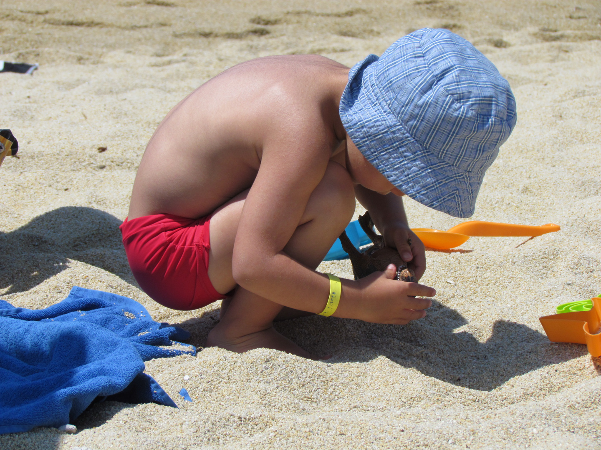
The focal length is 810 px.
physical length of the orange plastic scoop toy @ x=477, y=230:
23 cm
the dark object in hands @ x=374, y=254 long side:
13 cm
approx. length of the yellow wristband:
5 cm
the blue plaid bucket hat @ x=430, y=116 distance from the dark object in hands @ x=374, y=254:
27 cm
width of the blue plaid bucket hat:
22 cm
